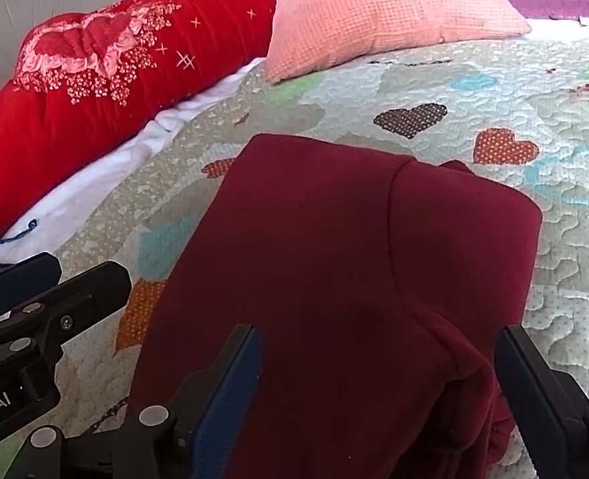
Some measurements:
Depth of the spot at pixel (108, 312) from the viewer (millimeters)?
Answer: 147 millimeters
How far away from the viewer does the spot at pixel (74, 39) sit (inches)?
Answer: 23.2 inches
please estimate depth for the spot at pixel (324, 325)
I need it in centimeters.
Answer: 17.6 centimeters
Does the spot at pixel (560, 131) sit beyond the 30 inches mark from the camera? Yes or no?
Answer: No
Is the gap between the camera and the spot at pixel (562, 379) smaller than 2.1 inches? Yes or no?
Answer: No
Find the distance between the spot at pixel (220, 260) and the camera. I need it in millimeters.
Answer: 231 millimeters
